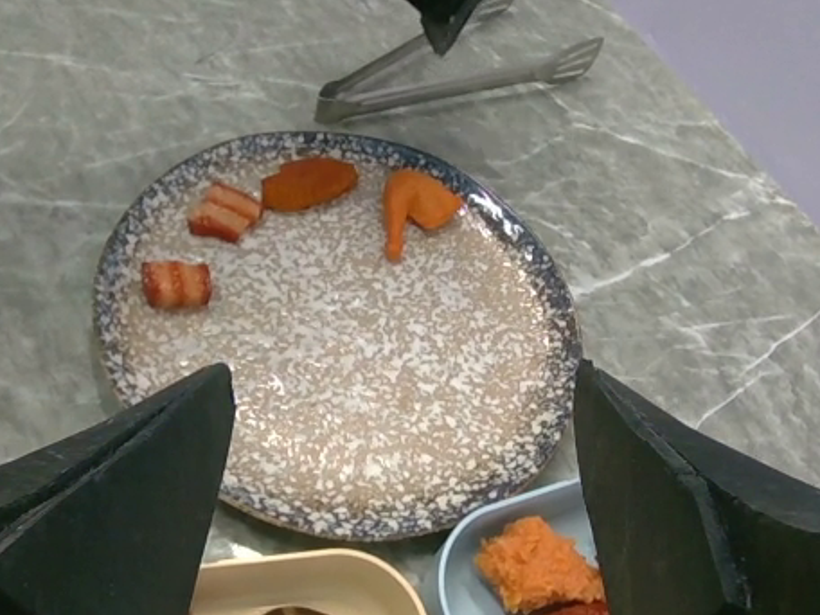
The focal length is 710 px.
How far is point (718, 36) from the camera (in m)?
0.642
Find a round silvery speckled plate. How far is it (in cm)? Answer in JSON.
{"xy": [403, 389], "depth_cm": 38.8}
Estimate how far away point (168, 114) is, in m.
0.479
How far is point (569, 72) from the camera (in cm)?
63.4
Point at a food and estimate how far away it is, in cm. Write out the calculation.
Location: (416, 198)
Opposite edges: (386, 180), (425, 230)
Apparent size = √((425 - 386)² + (230 - 180)²) = 63 px
True size ≈ 4.1 cm
Depth = focal length × true size / apparent size = 710 × 4.1 / 63 = 46.2 cm
